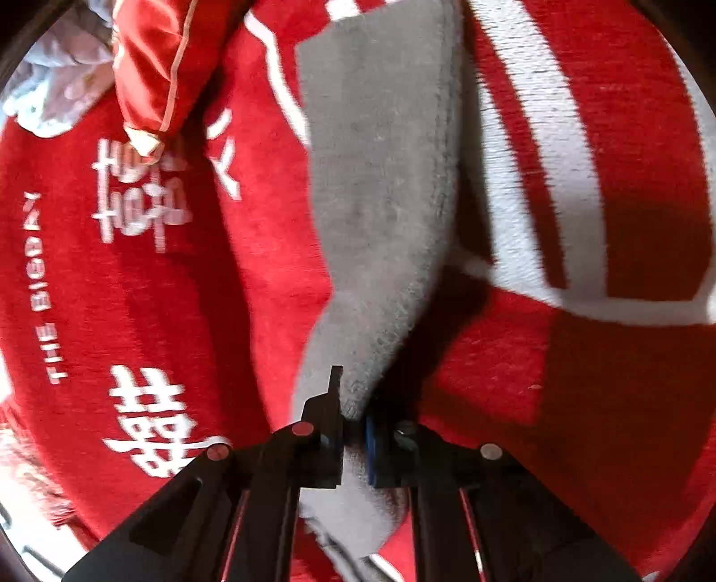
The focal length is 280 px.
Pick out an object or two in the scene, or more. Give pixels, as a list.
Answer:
- pale floral cloth (57,90)
- red satin garment (156,67)

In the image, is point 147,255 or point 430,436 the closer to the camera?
point 430,436

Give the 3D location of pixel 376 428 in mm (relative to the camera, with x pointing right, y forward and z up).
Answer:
(8, 87, -42)

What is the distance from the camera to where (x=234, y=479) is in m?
0.064

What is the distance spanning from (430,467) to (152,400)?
38.6 centimetres

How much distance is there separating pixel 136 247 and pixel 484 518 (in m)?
0.399

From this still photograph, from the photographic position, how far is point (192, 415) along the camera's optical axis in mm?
312

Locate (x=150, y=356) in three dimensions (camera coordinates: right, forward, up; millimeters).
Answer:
(-267, 287, -68)

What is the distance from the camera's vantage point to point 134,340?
27.8 centimetres

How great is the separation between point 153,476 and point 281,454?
44.2cm

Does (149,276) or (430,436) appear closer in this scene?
(430,436)

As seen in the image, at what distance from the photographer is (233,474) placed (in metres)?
0.065

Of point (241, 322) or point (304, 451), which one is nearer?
point (304, 451)

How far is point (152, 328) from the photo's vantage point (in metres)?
0.287

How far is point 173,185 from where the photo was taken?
0.273 m

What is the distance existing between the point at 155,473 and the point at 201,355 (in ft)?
0.768

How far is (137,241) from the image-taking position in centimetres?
26.6

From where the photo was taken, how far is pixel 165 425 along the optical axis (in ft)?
0.974
